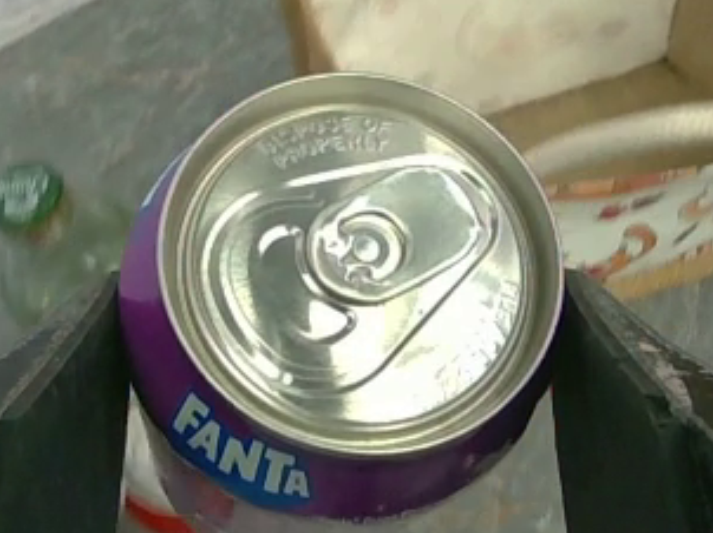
[request] Tell me how wide the purple Fanta can is. [cm]
[reply] The purple Fanta can measures 5.9 cm across.
[request] What depth would a depth sensor at the camera report for the purple Fanta can? [cm]
[reply] The purple Fanta can lies at roughly 12.0 cm from the camera.
